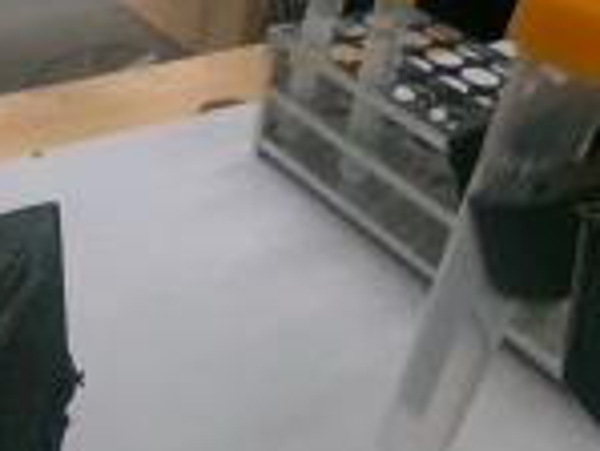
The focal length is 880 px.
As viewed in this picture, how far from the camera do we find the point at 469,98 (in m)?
0.408

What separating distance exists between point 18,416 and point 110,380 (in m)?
0.252

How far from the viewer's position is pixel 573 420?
0.352m

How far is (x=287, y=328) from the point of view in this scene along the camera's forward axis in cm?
36.8

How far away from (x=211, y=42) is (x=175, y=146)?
64.98 inches

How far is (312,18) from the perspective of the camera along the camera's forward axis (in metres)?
0.433

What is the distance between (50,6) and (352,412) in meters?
2.263

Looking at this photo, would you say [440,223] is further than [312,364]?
Yes

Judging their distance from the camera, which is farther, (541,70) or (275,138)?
(275,138)

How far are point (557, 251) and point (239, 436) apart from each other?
0.194m

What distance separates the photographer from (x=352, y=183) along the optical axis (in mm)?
427

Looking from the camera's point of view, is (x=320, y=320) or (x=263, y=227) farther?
(x=263, y=227)

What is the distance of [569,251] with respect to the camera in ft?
0.479

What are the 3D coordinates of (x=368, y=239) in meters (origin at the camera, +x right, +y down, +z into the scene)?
(0.033, 0.007, 0.432)

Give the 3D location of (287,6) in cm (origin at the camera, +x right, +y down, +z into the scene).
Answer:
(-3.1, -49.8, 200.8)

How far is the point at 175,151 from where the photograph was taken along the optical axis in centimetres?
47.3

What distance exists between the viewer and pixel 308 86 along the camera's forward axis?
1.437ft
